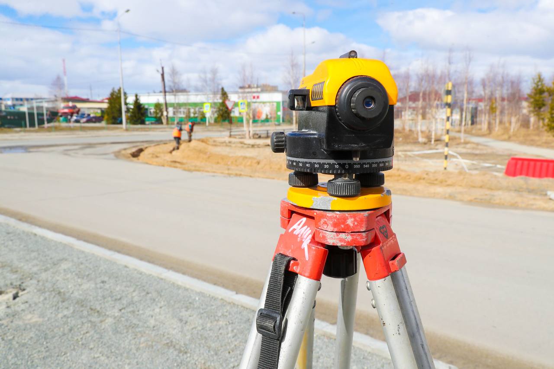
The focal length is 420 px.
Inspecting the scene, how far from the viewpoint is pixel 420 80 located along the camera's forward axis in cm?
3525

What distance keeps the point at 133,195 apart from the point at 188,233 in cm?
337

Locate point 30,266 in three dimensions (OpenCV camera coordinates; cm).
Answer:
(-256, 85, 433)

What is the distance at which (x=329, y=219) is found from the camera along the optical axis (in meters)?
1.34

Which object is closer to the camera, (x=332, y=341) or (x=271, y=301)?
(x=271, y=301)

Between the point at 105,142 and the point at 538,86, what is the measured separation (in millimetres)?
33050

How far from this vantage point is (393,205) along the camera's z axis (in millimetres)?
7605

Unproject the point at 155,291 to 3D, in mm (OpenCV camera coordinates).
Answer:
(-1100, 972, 3773)

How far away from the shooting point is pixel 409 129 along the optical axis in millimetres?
41219

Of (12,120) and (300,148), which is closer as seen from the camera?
(300,148)

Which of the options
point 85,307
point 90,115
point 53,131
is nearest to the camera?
point 85,307

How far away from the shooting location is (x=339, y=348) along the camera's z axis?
1800 millimetres

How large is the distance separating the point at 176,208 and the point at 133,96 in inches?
2978

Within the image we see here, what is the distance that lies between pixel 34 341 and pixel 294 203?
8.26 ft

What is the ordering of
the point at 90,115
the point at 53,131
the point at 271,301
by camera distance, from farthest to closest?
the point at 90,115 > the point at 53,131 > the point at 271,301

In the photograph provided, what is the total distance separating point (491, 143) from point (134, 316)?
28625 mm

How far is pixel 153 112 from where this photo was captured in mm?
70000

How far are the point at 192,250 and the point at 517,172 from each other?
30.7 feet

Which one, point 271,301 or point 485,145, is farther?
point 485,145

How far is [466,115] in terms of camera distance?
54125 mm

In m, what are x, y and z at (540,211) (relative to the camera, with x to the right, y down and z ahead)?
(4.60, 0.47, 7.26)

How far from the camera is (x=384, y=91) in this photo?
4.25 ft

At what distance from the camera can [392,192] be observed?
352 inches
